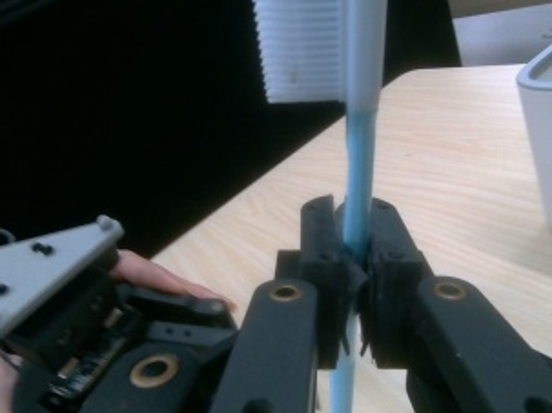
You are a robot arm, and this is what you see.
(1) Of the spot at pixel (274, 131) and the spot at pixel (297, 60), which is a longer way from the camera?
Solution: the spot at pixel (274, 131)
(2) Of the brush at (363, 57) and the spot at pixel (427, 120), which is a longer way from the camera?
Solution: the spot at pixel (427, 120)
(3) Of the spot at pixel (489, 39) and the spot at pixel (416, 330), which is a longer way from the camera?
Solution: the spot at pixel (489, 39)
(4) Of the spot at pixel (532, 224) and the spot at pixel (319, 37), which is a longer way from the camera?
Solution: the spot at pixel (532, 224)
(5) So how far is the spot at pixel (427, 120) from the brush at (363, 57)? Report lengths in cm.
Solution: roughly 43.2 centimeters
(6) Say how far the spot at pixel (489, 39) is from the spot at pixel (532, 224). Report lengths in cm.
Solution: roughly 255.7 centimeters
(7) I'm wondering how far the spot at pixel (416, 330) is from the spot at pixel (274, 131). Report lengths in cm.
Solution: roughly 96.2 centimeters
